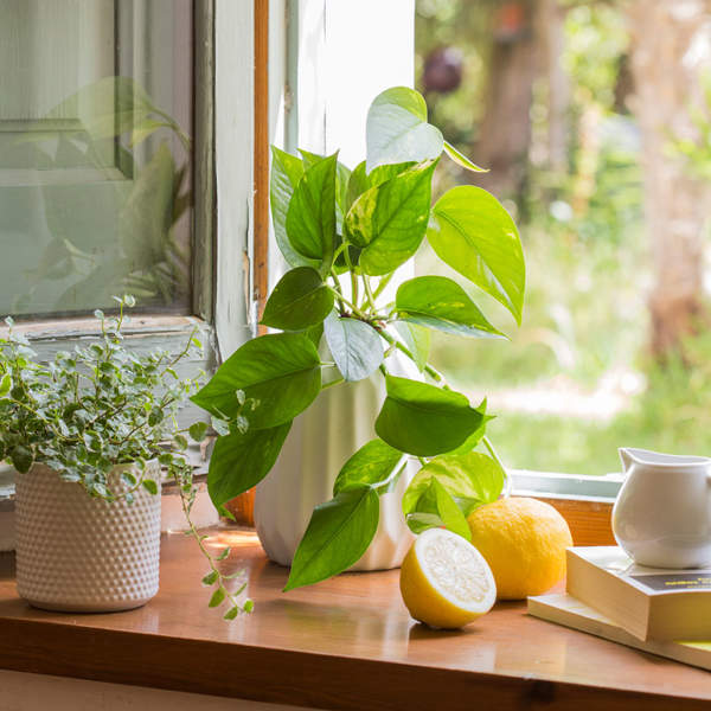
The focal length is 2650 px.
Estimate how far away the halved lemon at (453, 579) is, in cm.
173.6
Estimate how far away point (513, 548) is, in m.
1.806
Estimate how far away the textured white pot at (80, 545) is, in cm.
173.5
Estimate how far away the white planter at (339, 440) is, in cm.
187.1
